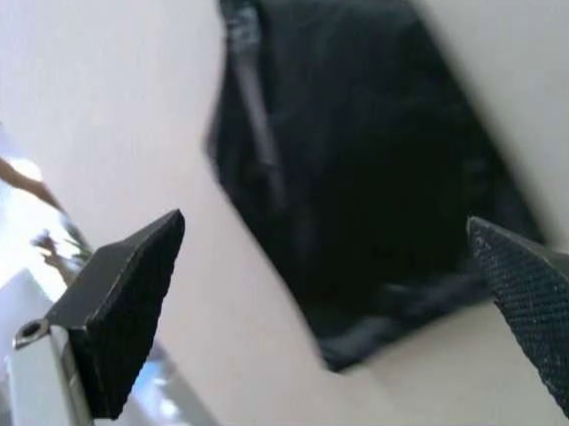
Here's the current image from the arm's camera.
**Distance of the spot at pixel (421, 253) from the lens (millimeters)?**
380mm

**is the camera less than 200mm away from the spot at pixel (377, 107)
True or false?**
False

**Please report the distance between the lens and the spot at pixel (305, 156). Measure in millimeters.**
397mm

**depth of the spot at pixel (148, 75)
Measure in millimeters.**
516mm

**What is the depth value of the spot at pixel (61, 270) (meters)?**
1.120m

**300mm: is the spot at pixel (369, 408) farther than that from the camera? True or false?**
True

